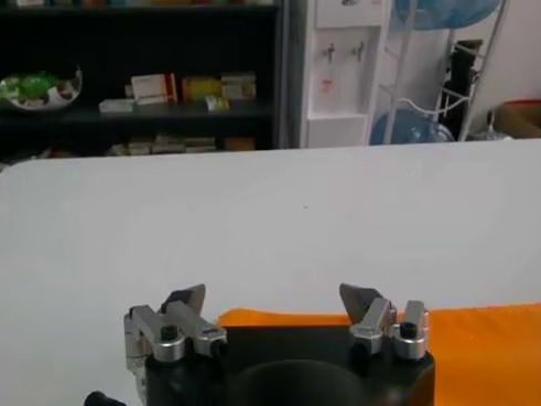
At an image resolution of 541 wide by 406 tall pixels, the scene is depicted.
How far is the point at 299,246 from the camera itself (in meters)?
0.308

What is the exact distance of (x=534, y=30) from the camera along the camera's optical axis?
5.565 ft

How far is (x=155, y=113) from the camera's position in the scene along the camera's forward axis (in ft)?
4.727

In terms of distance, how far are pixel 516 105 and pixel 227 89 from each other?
146.5 cm

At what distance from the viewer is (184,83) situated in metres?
1.541

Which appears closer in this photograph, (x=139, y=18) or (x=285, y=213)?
(x=285, y=213)

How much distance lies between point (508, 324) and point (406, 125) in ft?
5.070

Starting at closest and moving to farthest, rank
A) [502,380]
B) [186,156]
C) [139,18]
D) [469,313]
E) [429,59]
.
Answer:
[502,380] < [469,313] < [186,156] < [139,18] < [429,59]

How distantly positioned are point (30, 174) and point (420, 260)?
413 millimetres

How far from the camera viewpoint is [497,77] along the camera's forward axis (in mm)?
1805

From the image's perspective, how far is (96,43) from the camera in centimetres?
147.1

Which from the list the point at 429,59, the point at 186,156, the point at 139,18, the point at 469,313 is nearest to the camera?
the point at 469,313

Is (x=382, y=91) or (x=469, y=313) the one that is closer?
(x=469, y=313)

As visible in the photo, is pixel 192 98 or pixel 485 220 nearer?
pixel 485 220

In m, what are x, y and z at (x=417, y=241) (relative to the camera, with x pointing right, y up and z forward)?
(0.125, -0.033, 0.315)

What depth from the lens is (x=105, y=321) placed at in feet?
0.798

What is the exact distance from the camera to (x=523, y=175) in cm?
40.4

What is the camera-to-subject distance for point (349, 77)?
1361mm

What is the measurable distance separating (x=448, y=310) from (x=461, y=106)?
1611 mm

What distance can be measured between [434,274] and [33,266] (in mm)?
319

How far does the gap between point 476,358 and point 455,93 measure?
5.496ft

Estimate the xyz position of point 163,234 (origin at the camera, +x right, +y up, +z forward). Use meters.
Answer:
(-0.095, -0.028, 0.318)

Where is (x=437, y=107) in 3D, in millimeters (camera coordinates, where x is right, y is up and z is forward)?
(795, 452, 1760)
